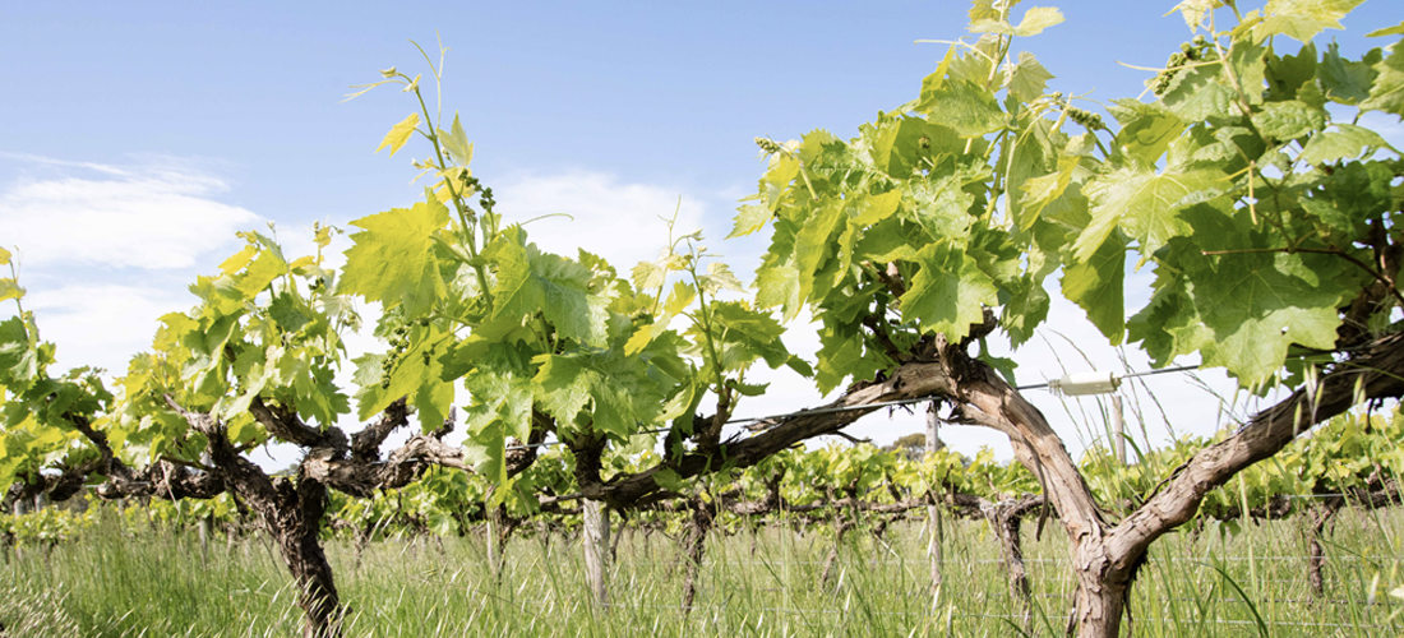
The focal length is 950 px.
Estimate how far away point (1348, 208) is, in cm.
88.5
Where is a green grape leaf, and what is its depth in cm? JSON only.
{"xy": [1266, 311], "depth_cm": 91.6}
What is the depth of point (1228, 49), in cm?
90.3
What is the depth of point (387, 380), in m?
1.37
